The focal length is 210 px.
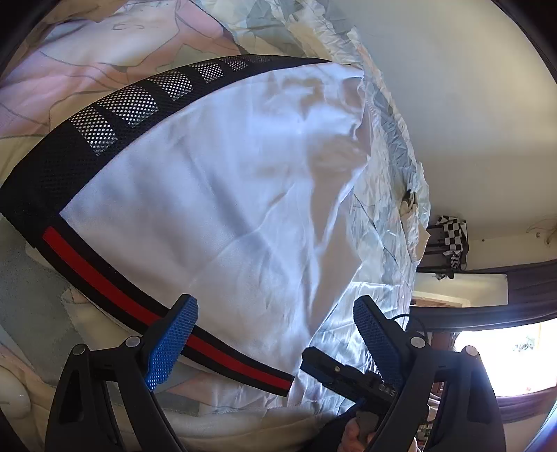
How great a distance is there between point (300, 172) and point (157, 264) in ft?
0.611

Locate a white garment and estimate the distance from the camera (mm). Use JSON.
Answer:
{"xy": [226, 194], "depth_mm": 164}

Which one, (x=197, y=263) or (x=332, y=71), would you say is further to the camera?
(x=332, y=71)

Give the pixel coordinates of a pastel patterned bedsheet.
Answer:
[87, 62]

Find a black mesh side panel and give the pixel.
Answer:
[115,118]

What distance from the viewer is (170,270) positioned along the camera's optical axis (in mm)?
133

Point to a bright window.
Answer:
[511,354]

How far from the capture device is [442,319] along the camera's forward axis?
1298mm

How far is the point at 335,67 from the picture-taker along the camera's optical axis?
0.872 ft

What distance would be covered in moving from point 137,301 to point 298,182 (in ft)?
0.671

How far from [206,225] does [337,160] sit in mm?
229

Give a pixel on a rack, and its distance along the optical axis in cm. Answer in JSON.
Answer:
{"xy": [450, 240], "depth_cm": 130.7}

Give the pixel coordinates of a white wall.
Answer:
[470,104]

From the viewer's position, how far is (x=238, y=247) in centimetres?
18.0

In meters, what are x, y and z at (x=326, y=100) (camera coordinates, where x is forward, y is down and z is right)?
(0.269, -0.210, 0.076)

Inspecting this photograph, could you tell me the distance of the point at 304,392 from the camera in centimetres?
25.5

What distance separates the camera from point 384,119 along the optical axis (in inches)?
21.55

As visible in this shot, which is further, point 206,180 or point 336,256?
point 336,256

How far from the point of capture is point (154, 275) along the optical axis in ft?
0.405

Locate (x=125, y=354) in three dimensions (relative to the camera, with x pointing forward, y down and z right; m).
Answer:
(0.053, 0.041, -0.053)

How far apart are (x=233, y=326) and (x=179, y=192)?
120 mm

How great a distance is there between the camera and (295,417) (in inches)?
9.42

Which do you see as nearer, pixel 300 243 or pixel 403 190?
pixel 300 243
